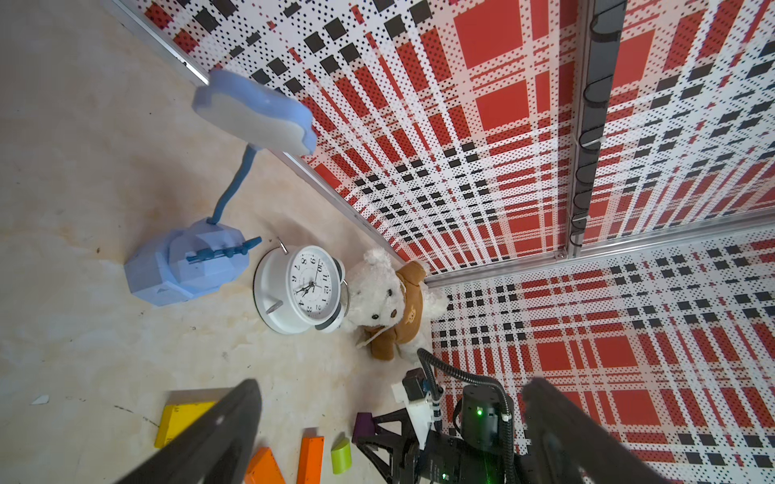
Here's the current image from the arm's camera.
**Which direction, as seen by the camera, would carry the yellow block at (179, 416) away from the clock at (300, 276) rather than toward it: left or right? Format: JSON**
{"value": "left"}

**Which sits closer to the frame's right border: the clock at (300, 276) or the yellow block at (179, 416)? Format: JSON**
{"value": "the clock"}

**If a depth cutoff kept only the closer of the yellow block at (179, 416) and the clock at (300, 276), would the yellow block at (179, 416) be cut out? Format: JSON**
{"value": "no"}

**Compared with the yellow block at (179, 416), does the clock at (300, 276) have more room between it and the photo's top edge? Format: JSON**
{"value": "no"}

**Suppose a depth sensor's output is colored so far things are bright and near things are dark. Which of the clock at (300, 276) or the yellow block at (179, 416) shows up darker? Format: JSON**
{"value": "the yellow block"}

